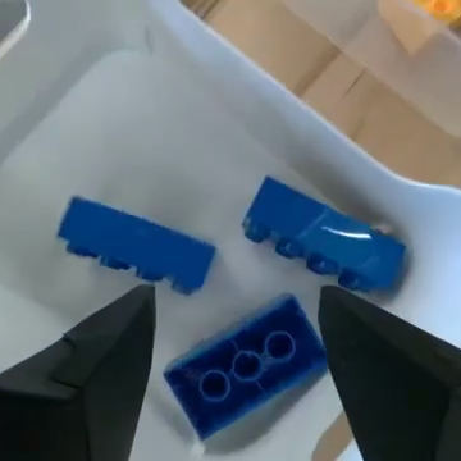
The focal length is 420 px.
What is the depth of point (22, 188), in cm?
20.5
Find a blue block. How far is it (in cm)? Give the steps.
Position in the image: (264, 354)
Edges: (227, 331), (266, 399)
Apparent size = sqrt((266 - 227)^2 + (399 - 331)^2) = 78 px
Real size ≈ 3.1 cm
Depth = focal length * real size / apparent size = 420 * 3.1 / 78 = 16.7 cm
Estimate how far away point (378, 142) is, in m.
0.20
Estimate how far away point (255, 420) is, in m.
0.19
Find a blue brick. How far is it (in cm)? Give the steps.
Position in the image: (350, 251)
Edges: (252, 205), (399, 277)
Apparent size = sqrt((399 - 252)^2 + (277 - 205)^2) = 164 px
Real size ≈ 6.6 cm
Depth = focal length * real size / apparent size = 420 * 6.6 / 164 = 16.9 cm
